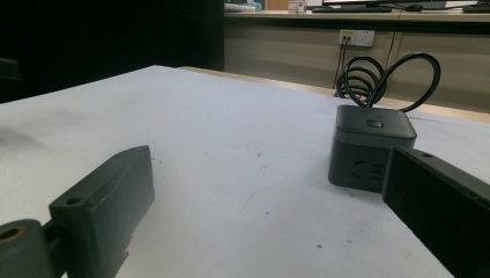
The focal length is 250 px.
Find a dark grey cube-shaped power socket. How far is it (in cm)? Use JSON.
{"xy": [373, 130], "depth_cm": 19.9}
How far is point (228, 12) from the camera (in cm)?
154.8
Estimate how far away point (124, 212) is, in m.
0.068
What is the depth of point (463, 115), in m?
0.400
